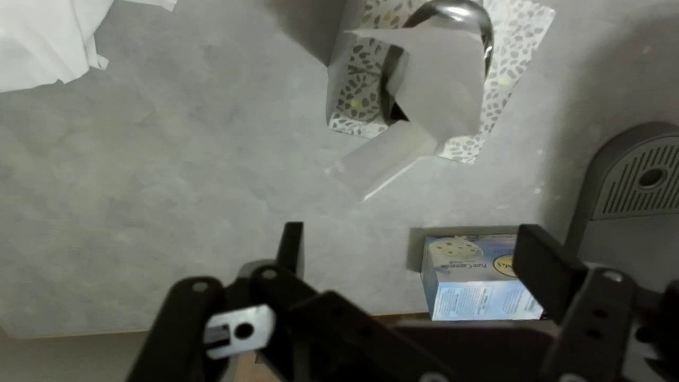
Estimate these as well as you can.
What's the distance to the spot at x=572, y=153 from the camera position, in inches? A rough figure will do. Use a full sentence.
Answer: Relative to the camera, the spot at x=572, y=153 sits at a depth of 17 inches.
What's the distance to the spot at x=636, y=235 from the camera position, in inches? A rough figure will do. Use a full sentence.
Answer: From the viewpoint of this photo, the spot at x=636, y=235 is 17 inches away.
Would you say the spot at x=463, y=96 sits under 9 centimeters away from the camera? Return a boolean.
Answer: False
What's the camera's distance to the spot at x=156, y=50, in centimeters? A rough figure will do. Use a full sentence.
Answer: The spot at x=156, y=50 appears at a camera distance of 38 centimeters.
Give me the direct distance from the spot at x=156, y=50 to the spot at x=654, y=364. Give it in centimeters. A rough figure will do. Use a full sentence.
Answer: Between the spot at x=156, y=50 and the spot at x=654, y=364, the distance is 42 centimeters.
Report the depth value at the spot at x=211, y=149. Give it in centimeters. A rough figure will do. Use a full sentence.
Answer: The spot at x=211, y=149 appears at a camera distance of 44 centimeters.
